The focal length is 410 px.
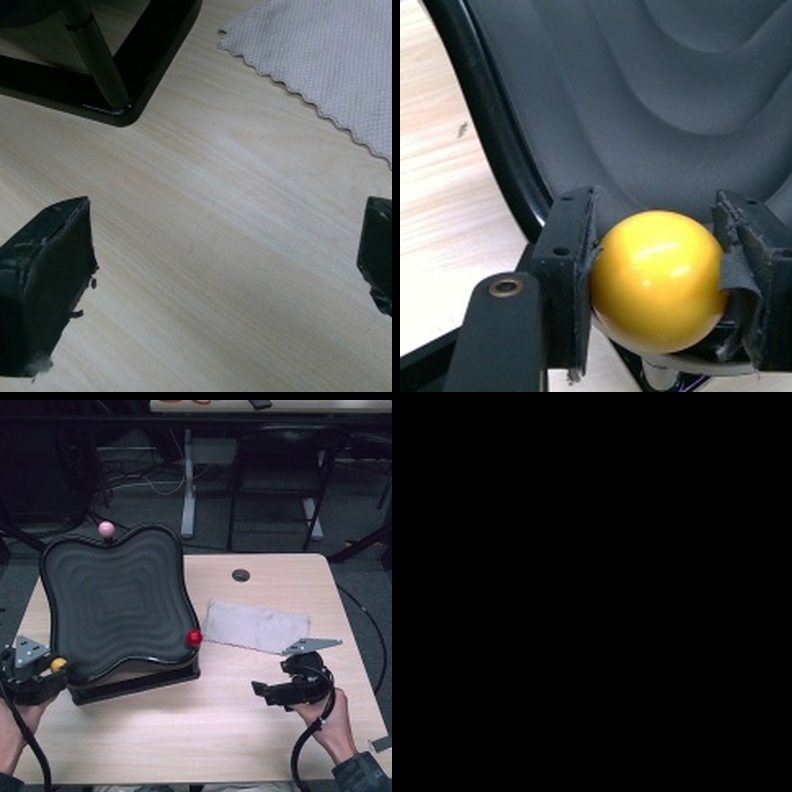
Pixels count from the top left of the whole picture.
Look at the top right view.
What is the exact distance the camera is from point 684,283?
0.084 metres

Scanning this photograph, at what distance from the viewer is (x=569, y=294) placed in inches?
2.97

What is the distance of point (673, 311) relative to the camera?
3.29 inches

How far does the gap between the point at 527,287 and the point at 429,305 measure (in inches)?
7.97

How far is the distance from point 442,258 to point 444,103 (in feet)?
0.470

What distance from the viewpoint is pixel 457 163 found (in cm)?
30.5

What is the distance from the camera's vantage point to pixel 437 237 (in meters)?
0.271

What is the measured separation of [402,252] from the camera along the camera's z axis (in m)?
0.269

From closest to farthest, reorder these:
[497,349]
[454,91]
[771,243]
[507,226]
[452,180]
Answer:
1. [497,349]
2. [771,243]
3. [507,226]
4. [452,180]
5. [454,91]

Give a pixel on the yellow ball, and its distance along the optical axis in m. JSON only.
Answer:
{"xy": [654, 281], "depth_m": 0.084}

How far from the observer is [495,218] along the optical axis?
0.896 ft

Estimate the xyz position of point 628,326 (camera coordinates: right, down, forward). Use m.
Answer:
(0.007, 0.028, 0.087)

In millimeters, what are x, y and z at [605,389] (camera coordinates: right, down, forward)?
(5, 97, 205)

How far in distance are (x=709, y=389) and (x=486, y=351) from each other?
0.174m

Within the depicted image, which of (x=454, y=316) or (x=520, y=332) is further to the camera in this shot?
(x=454, y=316)

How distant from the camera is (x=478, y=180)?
11.53 inches

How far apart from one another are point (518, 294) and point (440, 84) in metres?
0.332

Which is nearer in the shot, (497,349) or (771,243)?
(497,349)
